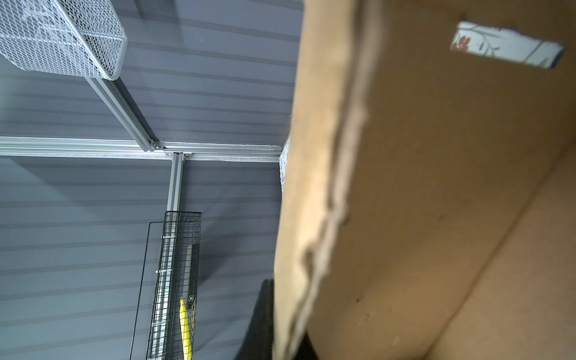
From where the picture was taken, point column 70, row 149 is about 63.6 cm away.
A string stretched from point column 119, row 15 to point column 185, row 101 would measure 20.7 cm.
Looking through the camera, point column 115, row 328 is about 54.0 cm away.
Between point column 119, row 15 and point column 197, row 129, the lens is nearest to point column 119, row 15.
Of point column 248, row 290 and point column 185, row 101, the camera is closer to point column 185, row 101.
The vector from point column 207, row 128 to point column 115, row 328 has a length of 57.4 cm.
